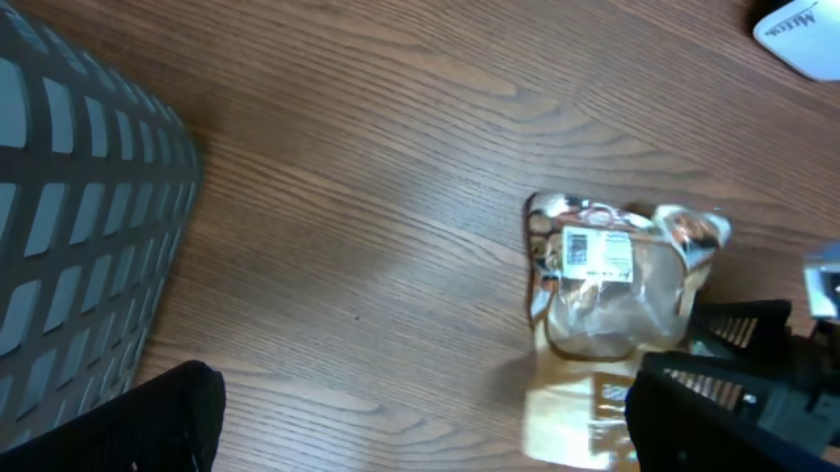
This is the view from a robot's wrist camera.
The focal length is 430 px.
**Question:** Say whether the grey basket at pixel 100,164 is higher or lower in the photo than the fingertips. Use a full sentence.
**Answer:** The grey basket at pixel 100,164 is higher in the photo.

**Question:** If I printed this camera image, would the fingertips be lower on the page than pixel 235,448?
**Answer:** No.

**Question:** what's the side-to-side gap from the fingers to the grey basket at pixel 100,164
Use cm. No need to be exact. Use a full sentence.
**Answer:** The left-right offset of the grey basket at pixel 100,164 with respect to the end effector is 12cm to the left.

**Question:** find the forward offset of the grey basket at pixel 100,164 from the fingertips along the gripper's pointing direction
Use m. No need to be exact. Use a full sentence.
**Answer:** For the fingertips to be even with the grey basket at pixel 100,164, the arm must advance 0.09m.

